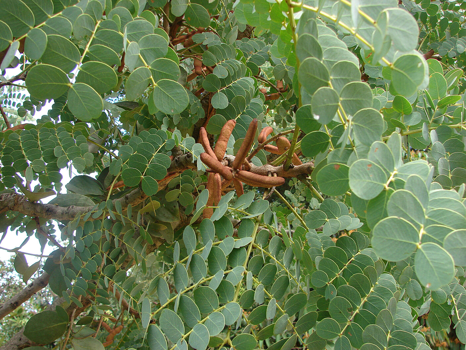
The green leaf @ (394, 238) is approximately 4 centimetres in width.
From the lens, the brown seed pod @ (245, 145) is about 54 centimetres away.
